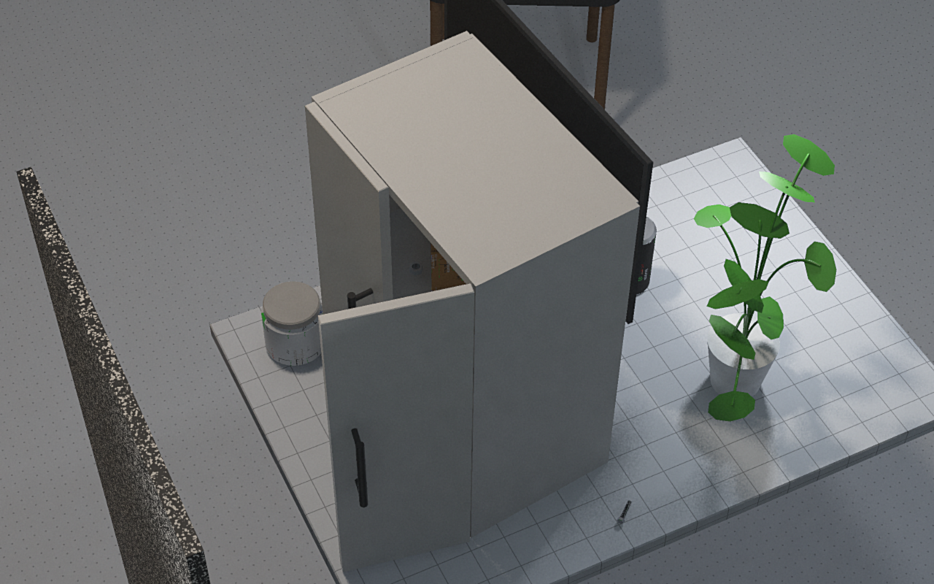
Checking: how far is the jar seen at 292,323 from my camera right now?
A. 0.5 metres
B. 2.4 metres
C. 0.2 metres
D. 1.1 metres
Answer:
B
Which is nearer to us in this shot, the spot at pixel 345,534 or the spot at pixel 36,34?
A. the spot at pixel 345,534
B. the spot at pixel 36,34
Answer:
A
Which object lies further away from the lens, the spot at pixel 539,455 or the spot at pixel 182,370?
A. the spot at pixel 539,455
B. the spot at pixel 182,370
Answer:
B
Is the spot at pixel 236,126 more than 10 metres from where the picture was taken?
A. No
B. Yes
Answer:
A
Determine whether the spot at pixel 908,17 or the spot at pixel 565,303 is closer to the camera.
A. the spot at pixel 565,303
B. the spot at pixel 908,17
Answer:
A
